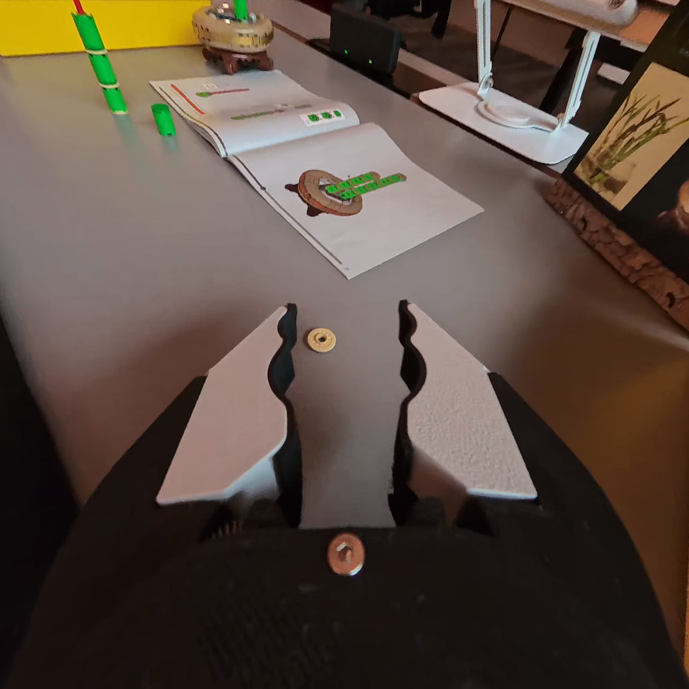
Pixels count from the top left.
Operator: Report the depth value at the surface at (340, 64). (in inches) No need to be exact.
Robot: 19 in
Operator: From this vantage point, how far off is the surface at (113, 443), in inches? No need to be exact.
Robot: 6 in
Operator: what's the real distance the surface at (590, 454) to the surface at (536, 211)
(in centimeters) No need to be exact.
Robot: 25 cm
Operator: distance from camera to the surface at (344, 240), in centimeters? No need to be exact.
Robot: 26 cm
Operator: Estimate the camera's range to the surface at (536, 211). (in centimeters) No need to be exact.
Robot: 31 cm
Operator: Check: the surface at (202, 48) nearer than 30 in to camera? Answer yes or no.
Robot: yes
